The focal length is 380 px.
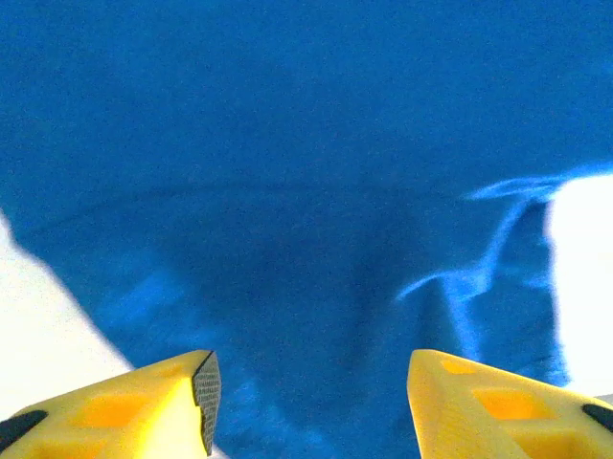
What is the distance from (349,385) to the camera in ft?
0.507

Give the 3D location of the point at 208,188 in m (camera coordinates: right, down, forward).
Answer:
(-0.037, -0.015, 0.140)

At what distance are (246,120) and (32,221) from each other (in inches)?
3.53

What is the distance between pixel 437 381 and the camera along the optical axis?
74 mm

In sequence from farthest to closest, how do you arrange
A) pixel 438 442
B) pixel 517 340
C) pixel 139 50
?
pixel 517 340 > pixel 139 50 > pixel 438 442

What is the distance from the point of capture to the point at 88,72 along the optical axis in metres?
0.133

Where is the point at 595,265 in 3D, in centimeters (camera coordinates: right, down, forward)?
(12.4, 1.6, 16.0)

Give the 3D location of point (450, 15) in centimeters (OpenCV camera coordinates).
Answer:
(5.3, -7.8, 13.7)

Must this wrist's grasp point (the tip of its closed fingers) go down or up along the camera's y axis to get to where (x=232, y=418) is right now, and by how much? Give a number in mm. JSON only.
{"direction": "down", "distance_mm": 44}

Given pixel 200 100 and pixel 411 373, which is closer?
pixel 411 373

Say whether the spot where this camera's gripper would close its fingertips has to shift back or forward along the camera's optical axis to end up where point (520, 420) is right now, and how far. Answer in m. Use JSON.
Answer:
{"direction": "back", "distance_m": 0.033}

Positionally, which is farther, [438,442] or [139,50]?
[139,50]

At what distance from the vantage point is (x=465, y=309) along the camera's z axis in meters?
0.156

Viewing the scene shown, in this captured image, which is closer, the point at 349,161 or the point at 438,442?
the point at 438,442

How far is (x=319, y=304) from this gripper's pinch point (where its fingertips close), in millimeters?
55

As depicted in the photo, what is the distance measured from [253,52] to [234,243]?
2.74 inches

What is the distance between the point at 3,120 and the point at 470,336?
7.83 inches

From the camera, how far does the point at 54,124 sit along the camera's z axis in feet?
0.440

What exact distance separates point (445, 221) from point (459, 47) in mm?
65

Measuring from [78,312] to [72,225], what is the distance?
35 millimetres

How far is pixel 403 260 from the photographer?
0.484 feet

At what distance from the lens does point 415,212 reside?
14.5cm

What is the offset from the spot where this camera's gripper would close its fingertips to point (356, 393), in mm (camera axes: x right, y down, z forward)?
(19, 33, 61)

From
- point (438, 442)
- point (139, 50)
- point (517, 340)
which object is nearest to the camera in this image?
point (438, 442)

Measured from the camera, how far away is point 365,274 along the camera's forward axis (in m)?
0.148

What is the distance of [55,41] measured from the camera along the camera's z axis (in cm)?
13.1

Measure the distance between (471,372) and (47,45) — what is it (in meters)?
0.165
